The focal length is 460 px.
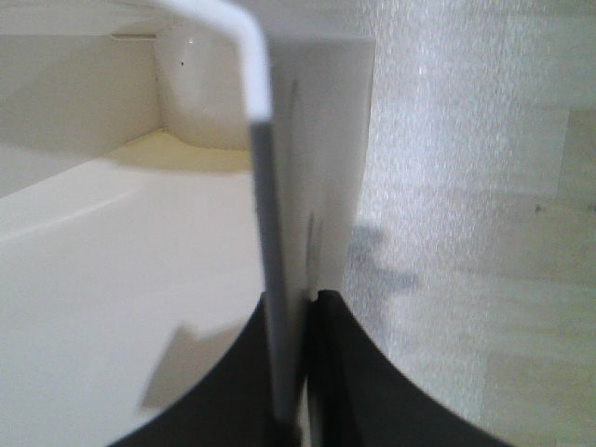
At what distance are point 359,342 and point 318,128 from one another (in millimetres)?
54

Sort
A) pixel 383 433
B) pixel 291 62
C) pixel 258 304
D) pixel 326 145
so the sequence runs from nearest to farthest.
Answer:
pixel 383 433 → pixel 291 62 → pixel 258 304 → pixel 326 145

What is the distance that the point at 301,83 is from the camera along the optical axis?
0.088 meters

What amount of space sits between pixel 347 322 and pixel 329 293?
17 mm

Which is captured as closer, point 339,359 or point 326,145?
point 339,359

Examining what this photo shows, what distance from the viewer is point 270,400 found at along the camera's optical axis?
0.069 meters

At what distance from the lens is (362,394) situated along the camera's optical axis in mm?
71

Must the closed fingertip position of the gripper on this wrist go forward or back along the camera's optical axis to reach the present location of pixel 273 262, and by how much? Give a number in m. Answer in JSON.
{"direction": "back", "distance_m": 0.047}

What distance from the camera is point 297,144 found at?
3.39 inches

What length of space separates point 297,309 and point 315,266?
0.089 ft

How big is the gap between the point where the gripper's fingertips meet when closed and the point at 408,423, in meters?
0.060

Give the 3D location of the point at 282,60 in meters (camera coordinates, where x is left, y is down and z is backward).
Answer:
(0.003, -0.023, -0.073)

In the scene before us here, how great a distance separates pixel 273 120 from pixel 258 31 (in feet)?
0.040

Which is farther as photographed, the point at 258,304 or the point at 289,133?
the point at 258,304

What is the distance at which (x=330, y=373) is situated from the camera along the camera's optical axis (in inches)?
3.15

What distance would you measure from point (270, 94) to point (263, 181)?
0.012 meters

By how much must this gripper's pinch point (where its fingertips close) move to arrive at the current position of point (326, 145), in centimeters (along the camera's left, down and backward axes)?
(-0.9, -5.0, -2.6)

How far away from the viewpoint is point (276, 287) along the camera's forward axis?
0.085 meters

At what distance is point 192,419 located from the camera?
6.3 centimetres

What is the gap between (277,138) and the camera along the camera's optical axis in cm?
6.7

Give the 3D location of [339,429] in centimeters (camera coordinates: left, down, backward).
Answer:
(-0.5, 2.9, -6.1)

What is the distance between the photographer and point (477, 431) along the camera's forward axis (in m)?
0.061

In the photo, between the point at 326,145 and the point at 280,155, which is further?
the point at 326,145

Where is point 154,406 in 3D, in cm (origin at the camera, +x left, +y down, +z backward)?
(7.2, 9.8, -23.0)

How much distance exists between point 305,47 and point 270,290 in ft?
0.172

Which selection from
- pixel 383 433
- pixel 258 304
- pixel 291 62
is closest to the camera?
pixel 383 433
